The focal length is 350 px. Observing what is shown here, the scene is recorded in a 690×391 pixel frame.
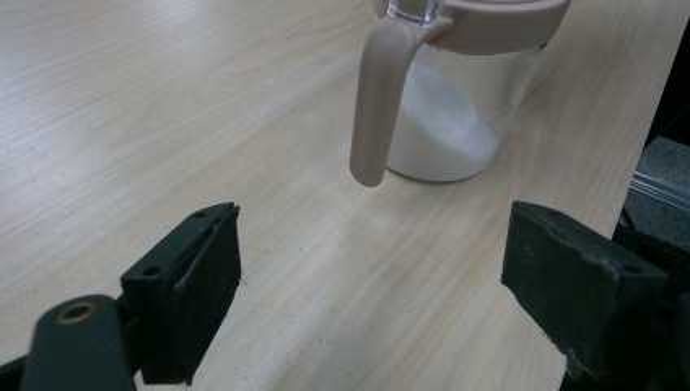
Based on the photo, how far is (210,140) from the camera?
0.208 meters

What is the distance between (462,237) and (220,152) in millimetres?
140

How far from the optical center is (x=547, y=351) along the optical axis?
13.9 cm

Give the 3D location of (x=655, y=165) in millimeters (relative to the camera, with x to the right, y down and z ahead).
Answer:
(925, -91, 1046)

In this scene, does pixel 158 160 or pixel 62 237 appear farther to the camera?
pixel 158 160

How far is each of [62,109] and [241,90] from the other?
0.110 metres

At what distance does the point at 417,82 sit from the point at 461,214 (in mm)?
71

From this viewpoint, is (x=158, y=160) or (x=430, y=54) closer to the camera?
(x=430, y=54)

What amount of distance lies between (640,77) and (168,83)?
35.5 cm

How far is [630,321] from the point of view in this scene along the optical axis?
6.2 centimetres

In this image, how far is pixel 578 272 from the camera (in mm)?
70

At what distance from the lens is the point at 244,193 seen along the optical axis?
0.184 metres

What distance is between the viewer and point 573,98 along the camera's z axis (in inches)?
9.93

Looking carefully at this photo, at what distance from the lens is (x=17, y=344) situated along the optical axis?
4.78 inches

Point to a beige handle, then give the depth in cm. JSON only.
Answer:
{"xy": [375, 105], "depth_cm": 13.0}

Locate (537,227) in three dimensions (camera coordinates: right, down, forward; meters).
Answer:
(0.045, 0.007, 0.081)

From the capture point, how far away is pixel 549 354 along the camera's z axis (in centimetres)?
13.9
